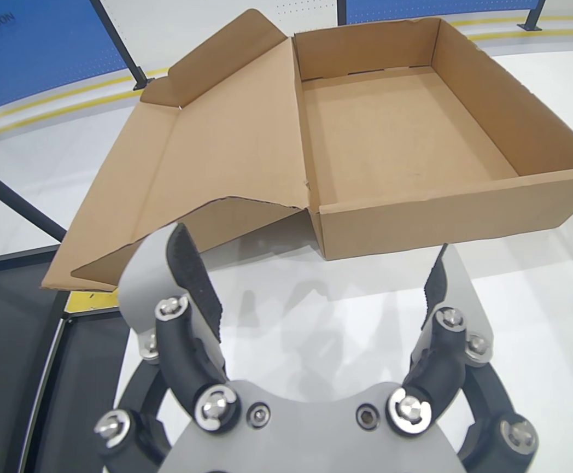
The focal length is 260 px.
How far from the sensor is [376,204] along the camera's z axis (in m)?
0.167

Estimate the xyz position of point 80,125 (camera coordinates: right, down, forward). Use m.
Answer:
(-1.345, -0.721, 1.706)

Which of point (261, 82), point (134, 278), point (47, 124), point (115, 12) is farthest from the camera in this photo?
point (47, 124)

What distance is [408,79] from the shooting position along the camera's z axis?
363 millimetres

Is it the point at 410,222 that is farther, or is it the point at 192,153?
the point at 192,153

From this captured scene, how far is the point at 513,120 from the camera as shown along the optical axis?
9.25 inches

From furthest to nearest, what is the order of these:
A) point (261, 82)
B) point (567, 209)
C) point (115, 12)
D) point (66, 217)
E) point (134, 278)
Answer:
point (115, 12)
point (66, 217)
point (261, 82)
point (567, 209)
point (134, 278)

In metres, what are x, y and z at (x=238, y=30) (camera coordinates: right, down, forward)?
(-0.066, -0.276, 0.342)

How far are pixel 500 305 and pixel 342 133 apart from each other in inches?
9.69

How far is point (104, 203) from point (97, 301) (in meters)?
0.501

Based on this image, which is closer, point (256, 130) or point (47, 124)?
point (256, 130)

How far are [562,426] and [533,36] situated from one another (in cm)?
257.6

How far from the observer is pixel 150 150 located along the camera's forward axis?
375 mm

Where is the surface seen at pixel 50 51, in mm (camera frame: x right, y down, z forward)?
(-1552, -1207, 1649)

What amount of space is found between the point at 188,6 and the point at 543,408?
2.212 m

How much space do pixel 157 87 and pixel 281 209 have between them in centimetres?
37.5

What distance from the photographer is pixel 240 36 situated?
13.64 inches

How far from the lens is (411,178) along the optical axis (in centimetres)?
26.4

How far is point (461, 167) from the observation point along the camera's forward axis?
260mm

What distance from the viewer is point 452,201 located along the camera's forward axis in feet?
0.547

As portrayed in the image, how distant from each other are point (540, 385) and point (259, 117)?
0.319 metres

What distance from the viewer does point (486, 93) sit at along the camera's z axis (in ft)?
0.882

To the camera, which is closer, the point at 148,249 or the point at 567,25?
the point at 148,249
